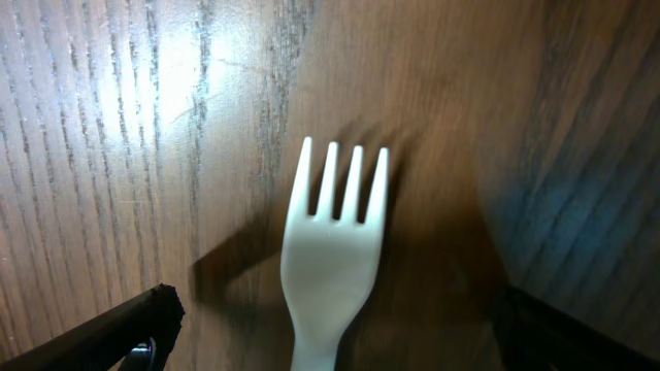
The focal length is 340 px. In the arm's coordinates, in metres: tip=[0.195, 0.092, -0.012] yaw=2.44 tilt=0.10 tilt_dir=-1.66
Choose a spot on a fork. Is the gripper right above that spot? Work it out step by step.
Fork: at (331, 247)
Going straight down, the gripper lands at: (329, 304)
Error right in the image ≈ 0.000 m
Error up in the image ≈ 0.018 m
Image right, in the arm's axes = (cos(yaw), sin(yaw)) = (cos(2.44), sin(2.44)) = (-0.764, 0.645)
Image up, in the arm's axes = (-sin(yaw), cos(yaw)) = (-0.645, -0.764)
Move = error right × image right + error up × image up = 0.000 × (-0.764, 0.645) + 0.018 × (-0.645, -0.764) = (-0.012, -0.014) m
Goal = tip + move = (0.195, 0.092) + (-0.012, -0.014) = (0.183, 0.078) m
Distance to move = √((-0.012)² + (-0.014)²) = 0.018 m
Lined up (within 0.02 m)? 0.018 < 0.02, so yes
